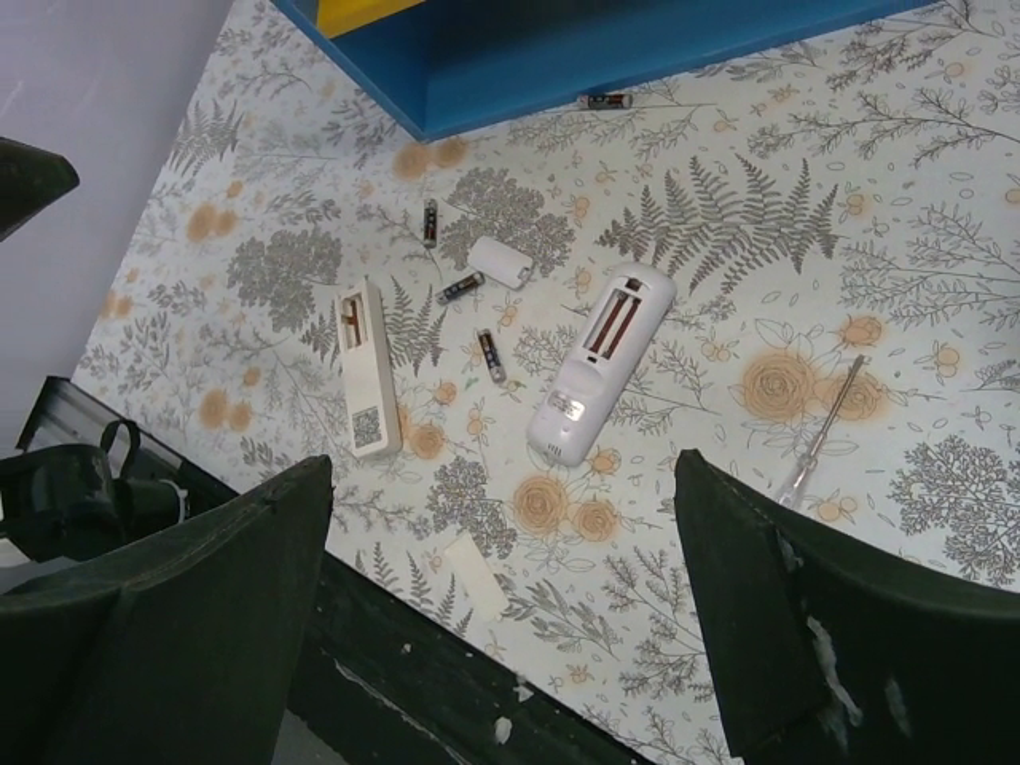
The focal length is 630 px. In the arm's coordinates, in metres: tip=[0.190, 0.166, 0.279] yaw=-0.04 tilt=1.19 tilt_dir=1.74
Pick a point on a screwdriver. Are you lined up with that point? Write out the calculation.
Screwdriver: pixel (791, 493)
Spot straight below the gripper: (711, 523)
Offset right in the picture ~ 0.046 m
Offset up in the picture ~ 0.017 m
Picture right, in the arm's axes = (cos(yaw), sin(yaw)) = (cos(-0.04), sin(-0.04)) = (0.999, -0.040)
Picture up, in the arm's axes = (-sin(yaw), cos(yaw)) = (0.040, 0.999)
Move = offset right * picture right + offset up * picture up = 0.046 * (0.999, -0.040) + 0.017 * (0.040, 0.999) = (0.047, 0.015) m
Goal = tip + move = (0.190, 0.166) + (0.047, 0.015) = (0.237, 0.181) m
Length of the move = sqrt(0.047**2 + 0.015**2) = 0.049 m
Lined up (within 0.02 m)? 0.049 >= 0.02, so no
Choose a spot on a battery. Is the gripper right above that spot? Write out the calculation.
Battery: pixel (475, 279)
Spot straight below the gripper: (711, 523)
Offset right in the picture ~ -0.162 m
Offset up in the picture ~ 0.189 m
Picture right, in the arm's axes = (cos(yaw), sin(yaw)) = (cos(-0.04), sin(-0.04)) = (0.999, -0.040)
Picture up, in the arm's axes = (-sin(yaw), cos(yaw)) = (0.040, 0.999)
Move = offset right * picture right + offset up * picture up = -0.162 * (0.999, -0.040) + 0.189 * (0.040, 0.999) = (-0.154, 0.195) m
Goal = tip + move = (0.190, 0.166) + (-0.154, 0.195) = (0.036, 0.361) m
Length of the move = sqrt((-0.154)**2 + 0.195**2) = 0.248 m
Lined up (within 0.02 m)? 0.248 >= 0.02, so no
